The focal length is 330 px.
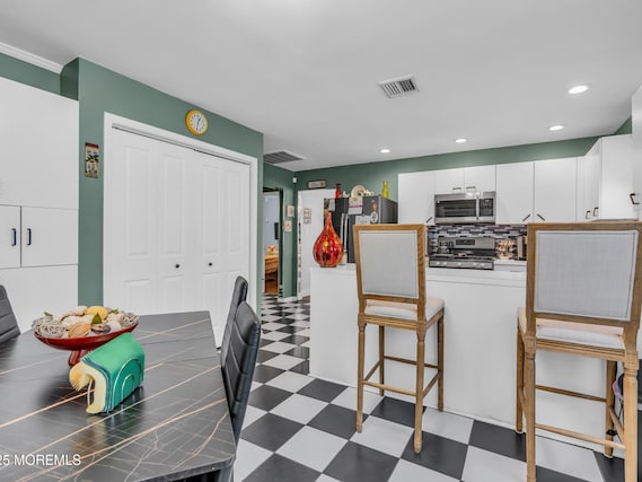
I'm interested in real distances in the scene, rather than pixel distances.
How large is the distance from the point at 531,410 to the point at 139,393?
154cm

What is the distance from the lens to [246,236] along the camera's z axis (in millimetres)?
3828

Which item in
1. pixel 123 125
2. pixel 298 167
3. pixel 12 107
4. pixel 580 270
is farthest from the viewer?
pixel 298 167

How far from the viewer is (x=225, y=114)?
3437 mm

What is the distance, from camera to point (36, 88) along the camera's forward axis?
2268 millimetres

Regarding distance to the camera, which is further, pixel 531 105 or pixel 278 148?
pixel 278 148

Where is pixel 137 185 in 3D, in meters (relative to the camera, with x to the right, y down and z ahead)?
(-1.55, -0.47, 2.80)

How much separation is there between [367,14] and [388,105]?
134 cm

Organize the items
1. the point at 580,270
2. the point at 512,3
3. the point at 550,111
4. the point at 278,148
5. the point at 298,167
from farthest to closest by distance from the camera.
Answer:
the point at 298,167, the point at 278,148, the point at 550,111, the point at 512,3, the point at 580,270

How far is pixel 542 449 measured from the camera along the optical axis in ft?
5.66

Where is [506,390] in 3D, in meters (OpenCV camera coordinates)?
(1.13, 0.90, 1.95)

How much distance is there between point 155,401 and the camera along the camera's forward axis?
89 cm

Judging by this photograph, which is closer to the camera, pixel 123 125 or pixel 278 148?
pixel 123 125

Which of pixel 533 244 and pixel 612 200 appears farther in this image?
pixel 612 200

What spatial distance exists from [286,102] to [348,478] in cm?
293

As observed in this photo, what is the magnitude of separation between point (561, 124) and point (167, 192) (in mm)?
4214

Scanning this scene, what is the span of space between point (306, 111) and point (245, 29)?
1.32 m

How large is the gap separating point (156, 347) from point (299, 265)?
4914mm

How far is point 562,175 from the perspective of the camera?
12.7 feet

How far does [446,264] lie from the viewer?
2392 millimetres

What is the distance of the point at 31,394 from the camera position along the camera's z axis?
93 cm

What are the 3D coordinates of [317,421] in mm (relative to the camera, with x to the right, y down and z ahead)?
(-18, 1114, 2011)

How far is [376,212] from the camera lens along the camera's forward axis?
4535mm
